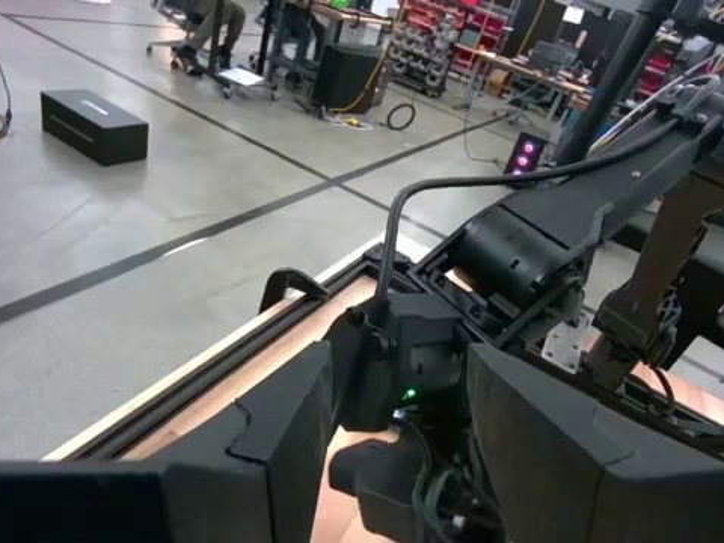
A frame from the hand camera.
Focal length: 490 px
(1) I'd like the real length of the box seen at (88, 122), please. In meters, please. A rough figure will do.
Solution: 0.6 metres
